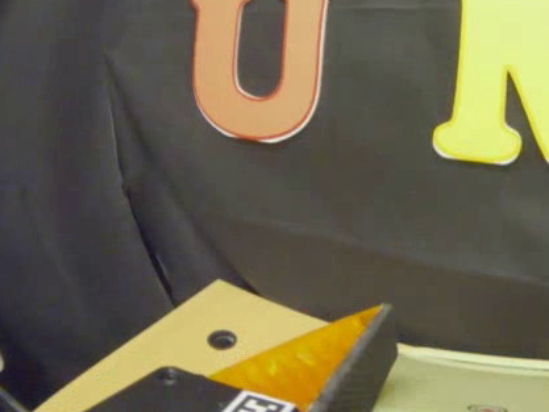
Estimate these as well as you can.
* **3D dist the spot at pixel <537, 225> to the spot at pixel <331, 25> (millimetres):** 414
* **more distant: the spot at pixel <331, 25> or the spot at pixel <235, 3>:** spot at pixel <235, 3>
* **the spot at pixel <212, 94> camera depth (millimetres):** 709
